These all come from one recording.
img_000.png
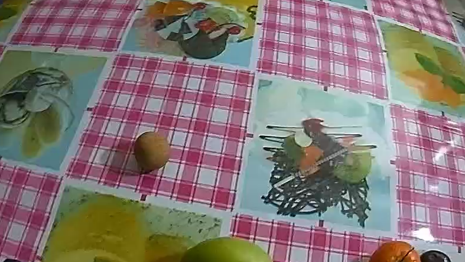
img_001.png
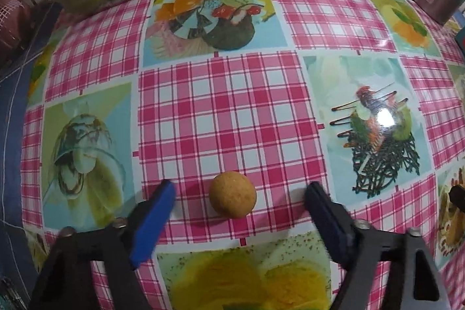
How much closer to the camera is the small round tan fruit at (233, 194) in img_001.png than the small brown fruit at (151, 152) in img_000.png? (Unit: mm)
145 mm

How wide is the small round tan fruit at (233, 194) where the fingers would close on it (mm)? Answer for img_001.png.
26 mm

